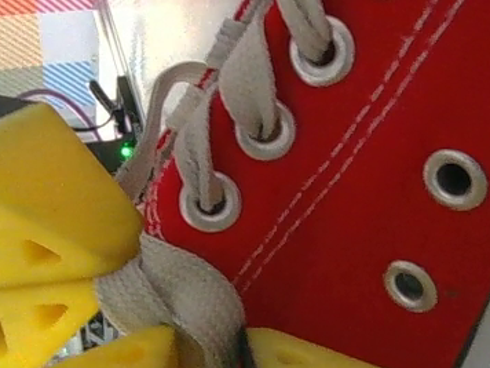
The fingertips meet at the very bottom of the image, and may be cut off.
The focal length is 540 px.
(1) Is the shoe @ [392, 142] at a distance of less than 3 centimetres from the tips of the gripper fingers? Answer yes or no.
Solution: No.
